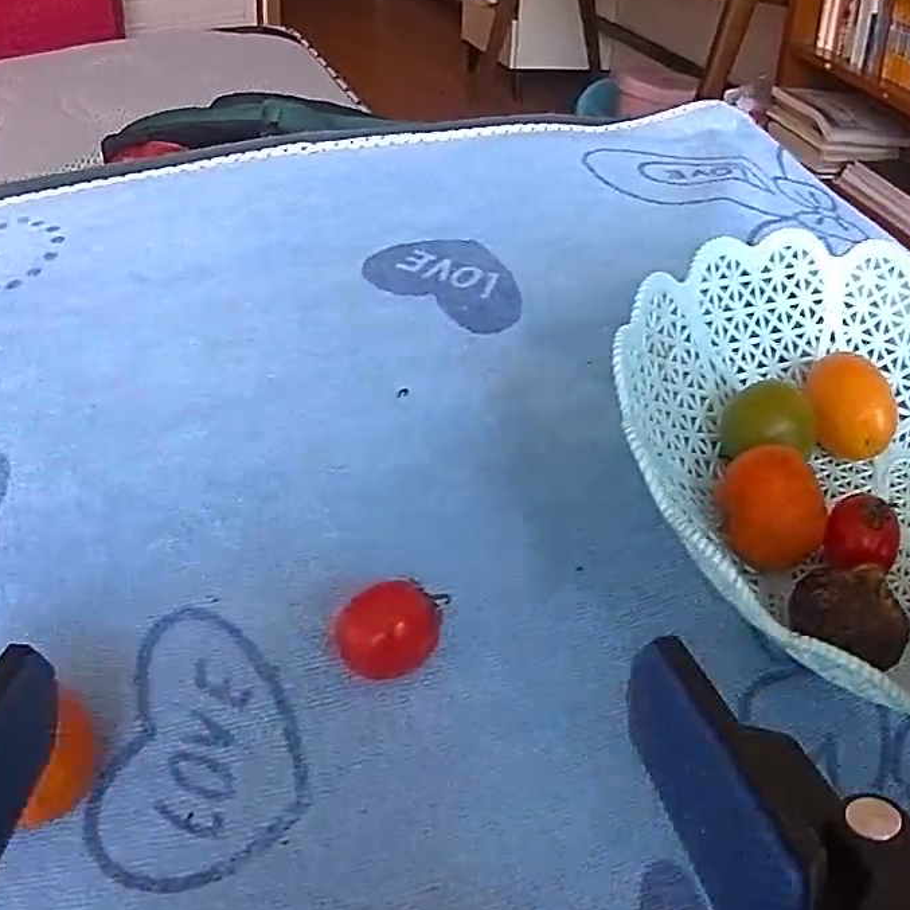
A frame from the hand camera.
With the small red tomato at pixel (385, 633) as the goal, is the required motion of the green tomato at pixel (772, 409) to the left or to the right in the image?
left

If the green tomato at pixel (772, 409) is your reference, is the small red tomato at pixel (385, 633) up or down in this image?
down

Check this for me: is the small red tomato at pixel (385, 633) narrower than 0.06 metres?
Yes.

